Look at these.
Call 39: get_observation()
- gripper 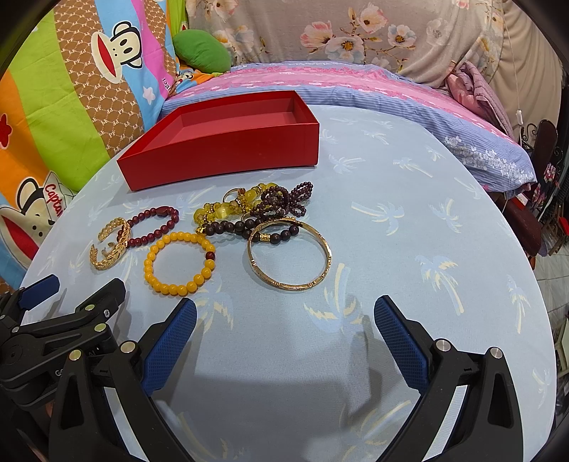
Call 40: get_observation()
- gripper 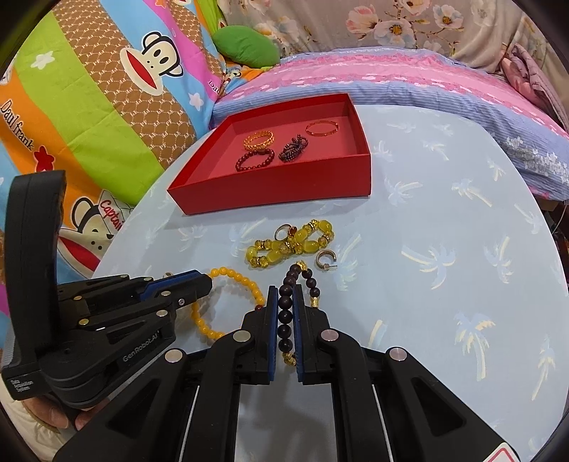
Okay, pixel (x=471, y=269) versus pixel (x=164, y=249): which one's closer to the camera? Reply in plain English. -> It looks like pixel (x=471, y=269) is nearer.
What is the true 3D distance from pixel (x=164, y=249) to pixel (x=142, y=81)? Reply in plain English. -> Estimated: 43 centimetres.
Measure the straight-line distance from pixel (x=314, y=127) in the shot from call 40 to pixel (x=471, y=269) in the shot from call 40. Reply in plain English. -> About 32 centimetres, straight-line.
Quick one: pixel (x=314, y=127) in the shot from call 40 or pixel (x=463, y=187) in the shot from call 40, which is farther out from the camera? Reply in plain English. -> It's pixel (x=314, y=127) in the shot from call 40.
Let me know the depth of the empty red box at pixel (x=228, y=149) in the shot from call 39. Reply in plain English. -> Maybe 21 centimetres.
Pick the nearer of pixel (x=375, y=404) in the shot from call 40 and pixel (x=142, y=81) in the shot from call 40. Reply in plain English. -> Should be pixel (x=375, y=404) in the shot from call 40.
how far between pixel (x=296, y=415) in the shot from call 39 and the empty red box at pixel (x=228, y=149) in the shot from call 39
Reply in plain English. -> About 23 centimetres apart.
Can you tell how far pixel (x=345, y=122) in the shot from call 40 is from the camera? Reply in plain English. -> Close to 34 centimetres.
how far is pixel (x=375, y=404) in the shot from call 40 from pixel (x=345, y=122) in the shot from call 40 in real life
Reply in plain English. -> Around 39 centimetres.
